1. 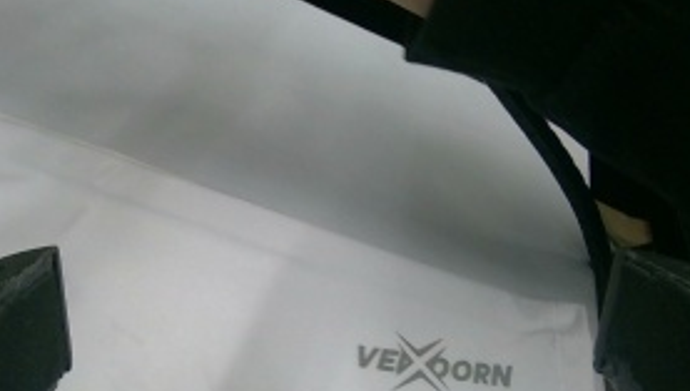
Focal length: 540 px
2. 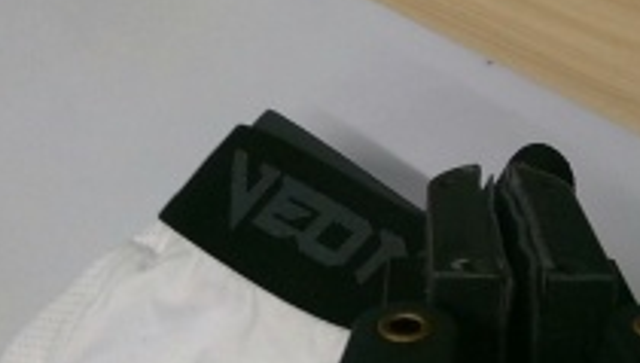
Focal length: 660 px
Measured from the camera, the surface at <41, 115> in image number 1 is 22.4 cm away.
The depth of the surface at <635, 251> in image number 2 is 18.4 cm.
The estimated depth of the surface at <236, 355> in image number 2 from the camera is 20.6 cm.
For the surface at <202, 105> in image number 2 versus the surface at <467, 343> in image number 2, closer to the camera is the surface at <467, 343> in image number 2.
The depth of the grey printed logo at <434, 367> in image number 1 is 21.5 cm.
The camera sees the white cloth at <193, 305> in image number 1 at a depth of 19.1 cm.
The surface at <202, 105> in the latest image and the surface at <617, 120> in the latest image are 16.2 cm apart.
